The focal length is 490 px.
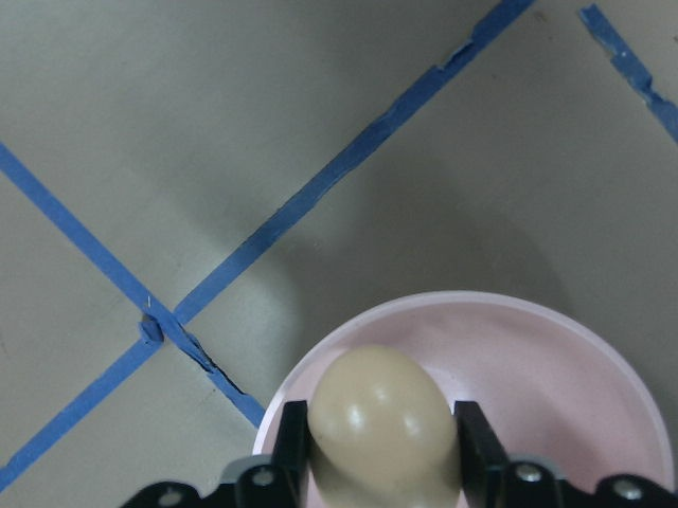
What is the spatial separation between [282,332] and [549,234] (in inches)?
5.29

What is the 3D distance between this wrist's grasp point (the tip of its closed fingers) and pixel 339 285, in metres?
0.087

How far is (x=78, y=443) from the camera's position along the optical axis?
0.816 ft

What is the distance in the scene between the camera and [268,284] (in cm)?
23.5

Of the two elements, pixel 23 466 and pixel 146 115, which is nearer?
pixel 146 115

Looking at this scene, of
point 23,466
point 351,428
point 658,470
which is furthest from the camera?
point 23,466

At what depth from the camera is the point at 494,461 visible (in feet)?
0.392

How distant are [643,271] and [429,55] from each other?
0.141 metres

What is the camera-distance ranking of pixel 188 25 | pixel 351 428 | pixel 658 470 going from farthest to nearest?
pixel 188 25 → pixel 658 470 → pixel 351 428

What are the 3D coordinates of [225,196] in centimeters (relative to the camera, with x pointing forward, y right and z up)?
(23.0, -5.5, 2.8)

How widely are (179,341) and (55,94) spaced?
0.420 ft

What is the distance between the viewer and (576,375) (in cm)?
21.0

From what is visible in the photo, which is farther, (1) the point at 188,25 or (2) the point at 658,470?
(1) the point at 188,25

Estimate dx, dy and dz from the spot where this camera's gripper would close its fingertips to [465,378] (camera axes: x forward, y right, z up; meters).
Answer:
(0.066, 0.045, 0.001)

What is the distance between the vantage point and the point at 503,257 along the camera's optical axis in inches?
9.09

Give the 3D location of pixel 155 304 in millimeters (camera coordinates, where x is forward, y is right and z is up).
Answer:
(238, -90, -23)

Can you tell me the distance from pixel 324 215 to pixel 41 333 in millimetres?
151

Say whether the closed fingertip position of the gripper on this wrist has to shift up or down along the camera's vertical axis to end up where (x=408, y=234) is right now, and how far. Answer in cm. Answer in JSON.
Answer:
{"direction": "up", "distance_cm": 6.8}

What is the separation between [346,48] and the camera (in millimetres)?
219

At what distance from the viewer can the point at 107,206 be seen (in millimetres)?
231

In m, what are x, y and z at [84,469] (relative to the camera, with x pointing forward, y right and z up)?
(0.251, -0.132, -0.109)

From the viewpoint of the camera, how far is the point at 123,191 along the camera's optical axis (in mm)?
230

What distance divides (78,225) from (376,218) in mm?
141

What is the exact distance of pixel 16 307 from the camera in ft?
0.785

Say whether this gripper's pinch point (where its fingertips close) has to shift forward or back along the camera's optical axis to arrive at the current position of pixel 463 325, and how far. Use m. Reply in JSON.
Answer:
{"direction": "forward", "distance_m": 0.056}

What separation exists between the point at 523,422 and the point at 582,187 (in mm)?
111

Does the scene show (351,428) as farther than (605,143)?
No
